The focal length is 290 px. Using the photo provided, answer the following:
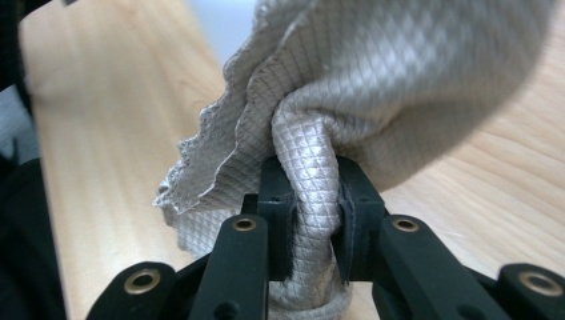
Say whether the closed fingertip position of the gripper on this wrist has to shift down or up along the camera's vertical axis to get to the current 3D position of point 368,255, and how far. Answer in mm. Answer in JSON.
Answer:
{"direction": "down", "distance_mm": 18}

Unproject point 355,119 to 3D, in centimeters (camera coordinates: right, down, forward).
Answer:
(2.1, -1.2, 8.4)

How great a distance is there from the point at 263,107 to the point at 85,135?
215mm

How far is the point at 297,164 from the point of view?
8.2 cm

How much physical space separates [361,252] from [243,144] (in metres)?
0.048

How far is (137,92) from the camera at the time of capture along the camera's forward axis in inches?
9.68

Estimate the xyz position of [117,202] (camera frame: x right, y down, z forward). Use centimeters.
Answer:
(-11.1, 2.9, 19.6)

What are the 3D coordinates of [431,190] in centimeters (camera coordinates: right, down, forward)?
(7.8, 1.6, 15.2)

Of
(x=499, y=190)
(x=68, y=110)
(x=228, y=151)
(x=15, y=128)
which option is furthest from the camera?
(x=15, y=128)

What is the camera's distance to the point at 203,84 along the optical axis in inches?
9.12

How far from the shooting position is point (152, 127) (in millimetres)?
221

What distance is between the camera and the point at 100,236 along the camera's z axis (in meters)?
0.185

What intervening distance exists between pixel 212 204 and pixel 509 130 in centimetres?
16.2

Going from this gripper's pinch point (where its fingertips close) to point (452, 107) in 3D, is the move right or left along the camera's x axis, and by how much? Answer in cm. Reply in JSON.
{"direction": "right", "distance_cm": 3.6}

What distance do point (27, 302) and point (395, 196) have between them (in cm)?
25.9

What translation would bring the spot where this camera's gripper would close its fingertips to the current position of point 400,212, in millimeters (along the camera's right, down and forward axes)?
(53, 21, 38)

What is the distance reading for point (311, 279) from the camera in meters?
0.083

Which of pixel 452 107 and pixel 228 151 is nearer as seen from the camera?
pixel 452 107

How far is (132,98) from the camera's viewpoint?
245 millimetres

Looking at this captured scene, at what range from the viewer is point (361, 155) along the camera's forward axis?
0.319 feet

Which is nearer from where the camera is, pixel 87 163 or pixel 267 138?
pixel 267 138

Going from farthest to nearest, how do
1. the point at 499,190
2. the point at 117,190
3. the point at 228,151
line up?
the point at 117,190 > the point at 499,190 > the point at 228,151

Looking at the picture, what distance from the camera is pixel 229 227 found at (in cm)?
7.0

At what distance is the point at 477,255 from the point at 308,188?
0.105 metres

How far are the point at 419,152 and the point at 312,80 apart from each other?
0.141 ft

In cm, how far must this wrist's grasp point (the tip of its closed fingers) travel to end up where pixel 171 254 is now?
10.4
